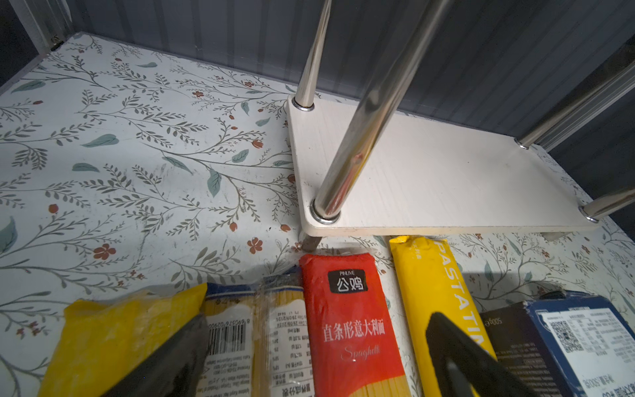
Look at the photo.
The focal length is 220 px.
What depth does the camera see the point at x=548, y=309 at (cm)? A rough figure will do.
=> 21 centimetres
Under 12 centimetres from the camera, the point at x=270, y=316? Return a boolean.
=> false
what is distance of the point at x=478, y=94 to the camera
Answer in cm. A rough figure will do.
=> 56 centimetres
